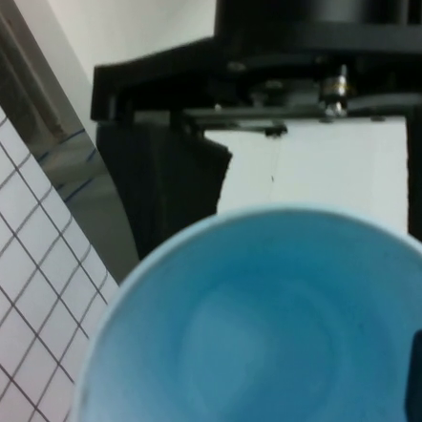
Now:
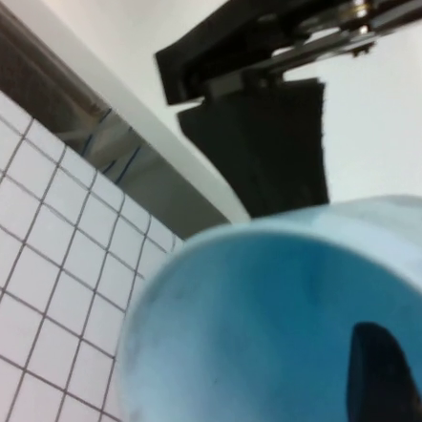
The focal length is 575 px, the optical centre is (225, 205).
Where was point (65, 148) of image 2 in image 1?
[28, 155]
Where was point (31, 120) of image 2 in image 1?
[5, 119]
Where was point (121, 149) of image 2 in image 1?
[73, 175]
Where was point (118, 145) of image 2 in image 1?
[71, 171]
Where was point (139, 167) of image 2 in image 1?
[86, 197]
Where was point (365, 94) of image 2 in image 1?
[320, 192]
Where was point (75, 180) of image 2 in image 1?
[29, 189]
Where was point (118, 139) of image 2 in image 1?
[73, 165]
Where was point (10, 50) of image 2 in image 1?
out of view
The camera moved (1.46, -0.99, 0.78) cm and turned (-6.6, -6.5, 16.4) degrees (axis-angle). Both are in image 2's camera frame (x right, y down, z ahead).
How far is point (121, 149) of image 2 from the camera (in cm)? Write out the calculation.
Match in image 1: (73, 175)
Lens distortion: small
Corrected for the turn = (73, 175) rotated by (6.6, 6.5, -16.4) degrees = (128, 145)
Disparity in x = 128 − 121 = 7 px, too small to triangulate
Estimated depth ≈ 122.2 cm
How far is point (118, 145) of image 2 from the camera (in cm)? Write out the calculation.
Match in image 1: (71, 171)
Lens distortion: small
Corrected for the turn = (71, 171) rotated by (6.6, 6.5, -16.4) degrees = (125, 142)
Disparity in x = 125 − 118 = 7 px, too small to triangulate
Estimated depth ≈ 123.9 cm
